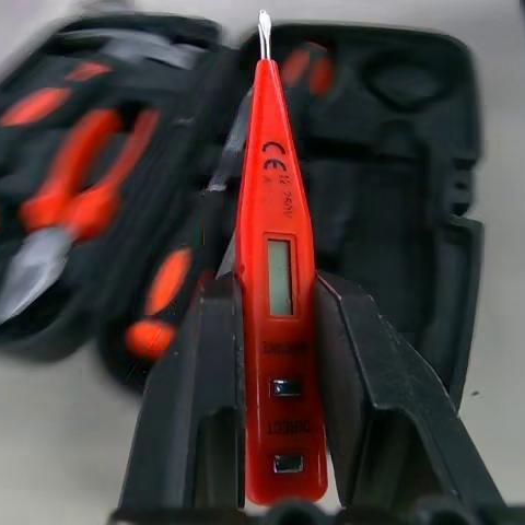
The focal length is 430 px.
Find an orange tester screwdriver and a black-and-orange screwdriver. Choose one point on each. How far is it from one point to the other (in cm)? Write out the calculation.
Orange tester screwdriver: pixel (275, 267), depth: about 9.1 cm
Black-and-orange screwdriver: pixel (306, 71), depth: about 25.1 cm
Offset across the image: about 11.8 cm
Depth offset = 25.1 - 9.1 = 16.0 cm
Total distance = sqrt(offset across the image^2 + depth offset^2) = sqrt(11.8^2 + 16.0^2) = 19.9 cm
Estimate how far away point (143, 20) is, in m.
0.299
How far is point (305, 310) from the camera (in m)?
0.088
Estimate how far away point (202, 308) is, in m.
0.079
